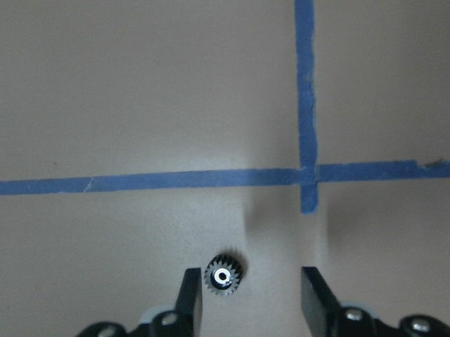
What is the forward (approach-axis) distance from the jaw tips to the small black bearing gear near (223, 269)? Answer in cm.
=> Close to 3 cm.
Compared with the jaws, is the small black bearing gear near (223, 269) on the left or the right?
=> Left for the small black bearing gear near (223, 269).
